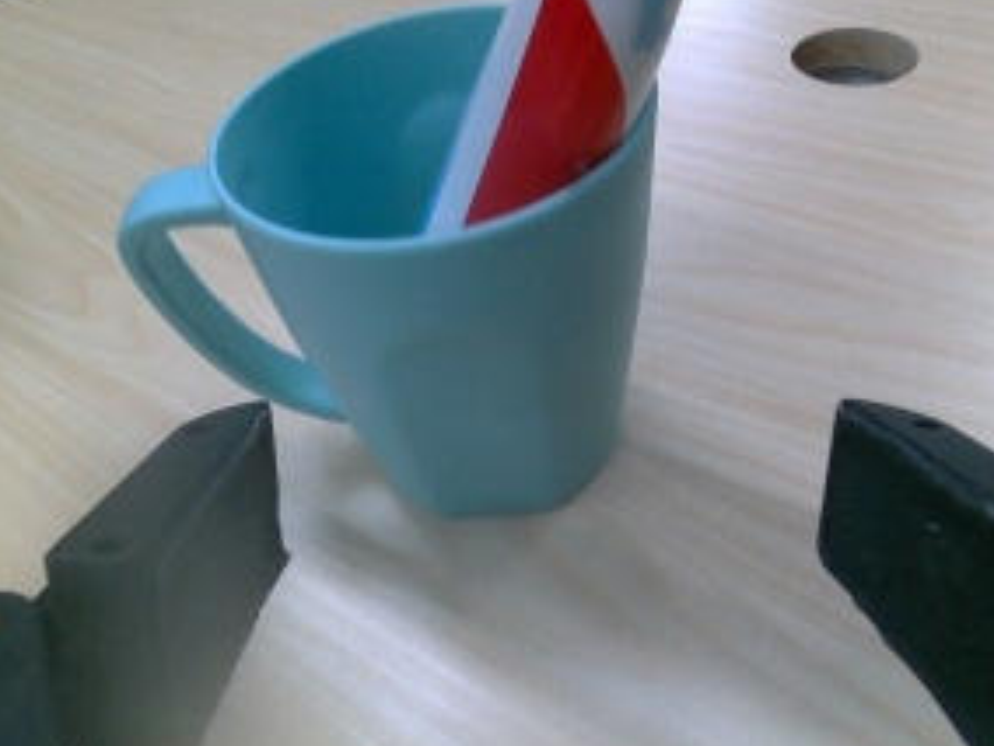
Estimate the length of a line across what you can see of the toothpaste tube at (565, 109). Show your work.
Physical size ≈ 2.5 cm
Edge pixels: (482, 78), (626, 132)
Size in the image = √((626 − 482)² + (132 − 78)²) = 154 px
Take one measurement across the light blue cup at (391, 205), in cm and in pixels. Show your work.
Physical size ≈ 10.3 cm
Edge pixels: (240, 102), (628, 366)
Size in the image = √((628 − 240)² + (366 − 102)²) = 469 px
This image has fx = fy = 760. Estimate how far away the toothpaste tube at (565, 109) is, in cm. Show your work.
Depth = focal length × physical size ÷ size in the image = 760 × 2.5 ÷ 154 = 12.3 cm
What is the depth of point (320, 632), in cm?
19.1
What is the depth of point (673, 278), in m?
0.254
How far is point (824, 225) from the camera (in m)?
0.259
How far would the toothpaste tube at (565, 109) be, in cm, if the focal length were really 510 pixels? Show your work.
Depth = focal length × physical size ÷ size in the image = 510 × 2.5 ÷ 154 = 8.3 cm
